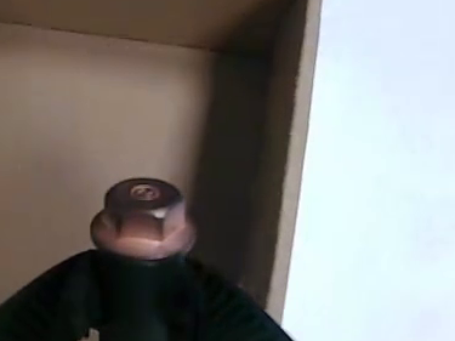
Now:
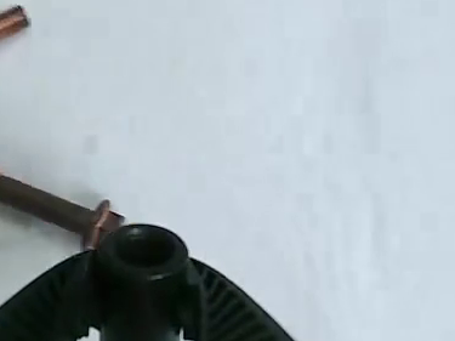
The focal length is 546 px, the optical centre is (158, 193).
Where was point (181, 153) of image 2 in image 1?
out of view
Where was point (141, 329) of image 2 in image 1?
moved
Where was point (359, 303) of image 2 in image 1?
out of view
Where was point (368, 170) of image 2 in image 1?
out of view
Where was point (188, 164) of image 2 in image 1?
out of view
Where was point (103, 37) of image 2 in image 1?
out of view
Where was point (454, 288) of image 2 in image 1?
out of view
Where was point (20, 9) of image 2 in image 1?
out of view
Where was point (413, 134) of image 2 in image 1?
out of view
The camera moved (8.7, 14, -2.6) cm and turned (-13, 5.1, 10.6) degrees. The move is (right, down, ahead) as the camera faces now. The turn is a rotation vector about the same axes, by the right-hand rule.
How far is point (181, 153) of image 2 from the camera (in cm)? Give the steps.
Same point in image 1: out of view, so can't triangulate
Estimated depth ≈ 19.9 cm
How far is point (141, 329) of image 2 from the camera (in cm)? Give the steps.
Same point in image 1: it moved, so can't triangulate
Estimated depth ≈ 12.5 cm
